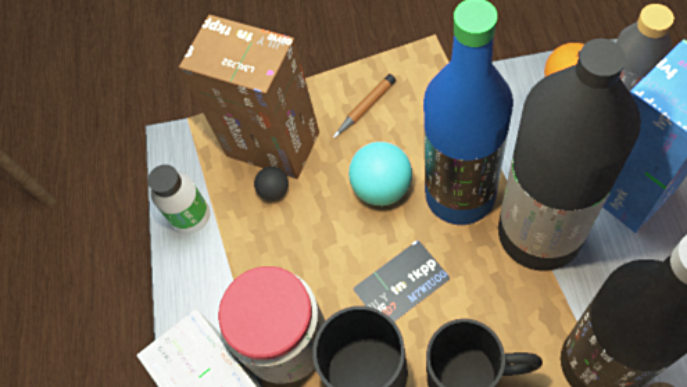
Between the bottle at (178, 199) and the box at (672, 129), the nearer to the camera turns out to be the box.
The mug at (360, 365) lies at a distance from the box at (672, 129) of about 358 mm.
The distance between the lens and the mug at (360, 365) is 723 mm.
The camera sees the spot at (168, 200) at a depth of 740 mm.
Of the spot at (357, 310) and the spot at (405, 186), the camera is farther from the spot at (405, 186).
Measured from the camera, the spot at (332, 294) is 760 mm away.
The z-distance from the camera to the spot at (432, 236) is 775 mm.
